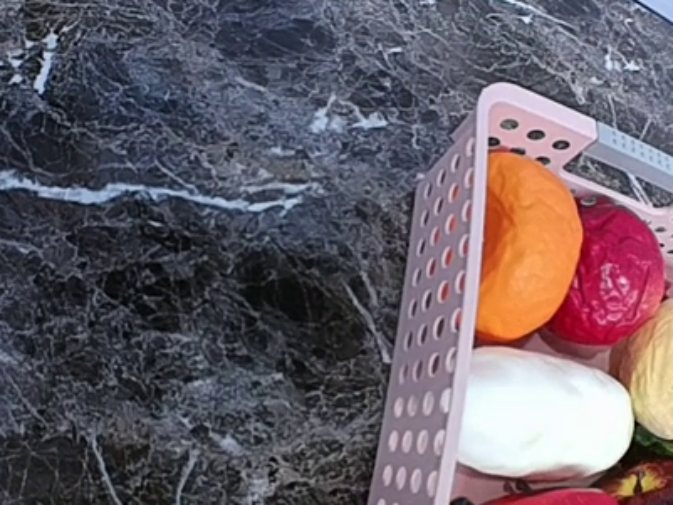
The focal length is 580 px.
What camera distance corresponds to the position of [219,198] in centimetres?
26.8

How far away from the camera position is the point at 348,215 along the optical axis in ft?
0.939

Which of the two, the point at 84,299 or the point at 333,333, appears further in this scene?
the point at 333,333

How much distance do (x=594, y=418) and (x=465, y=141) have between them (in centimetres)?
13.5

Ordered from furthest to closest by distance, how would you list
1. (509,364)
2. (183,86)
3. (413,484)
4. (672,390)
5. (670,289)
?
(670,289), (183,86), (672,390), (509,364), (413,484)

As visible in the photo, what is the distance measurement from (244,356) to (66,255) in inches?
3.62

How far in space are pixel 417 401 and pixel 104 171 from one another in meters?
0.174

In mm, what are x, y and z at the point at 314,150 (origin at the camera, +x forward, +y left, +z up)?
(291, 11, 52)

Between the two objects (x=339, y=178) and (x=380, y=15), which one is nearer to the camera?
(x=339, y=178)

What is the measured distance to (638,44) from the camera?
41.7cm

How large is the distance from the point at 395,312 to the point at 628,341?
0.423ft

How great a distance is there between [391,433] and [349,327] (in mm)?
55

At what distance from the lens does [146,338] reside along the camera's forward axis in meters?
0.239

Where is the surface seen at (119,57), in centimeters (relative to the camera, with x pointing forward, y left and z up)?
(27.3, 11.1, 10.2)

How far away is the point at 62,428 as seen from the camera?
8.53 inches

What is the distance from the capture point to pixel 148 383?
23.4cm

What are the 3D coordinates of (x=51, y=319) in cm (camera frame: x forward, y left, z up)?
(22.8, 12.3, -3.0)

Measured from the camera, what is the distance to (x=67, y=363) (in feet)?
0.738

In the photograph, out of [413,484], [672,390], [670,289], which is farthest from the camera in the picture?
[670,289]

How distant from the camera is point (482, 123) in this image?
8.74 inches

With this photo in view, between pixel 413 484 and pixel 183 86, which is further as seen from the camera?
pixel 183 86

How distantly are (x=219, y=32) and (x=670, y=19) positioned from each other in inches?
18.02

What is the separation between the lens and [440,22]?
34.8 centimetres
